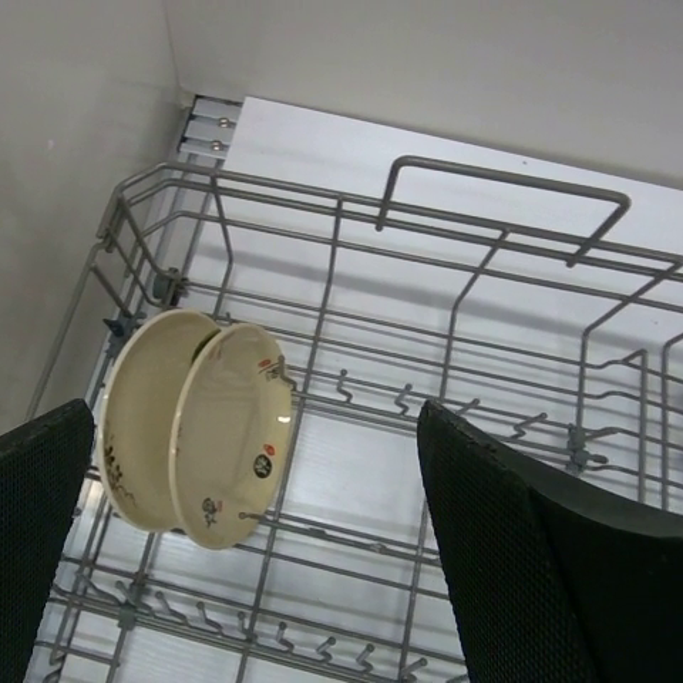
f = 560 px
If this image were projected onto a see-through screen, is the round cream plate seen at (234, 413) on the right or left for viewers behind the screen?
right
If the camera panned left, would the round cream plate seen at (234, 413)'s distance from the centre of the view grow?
no
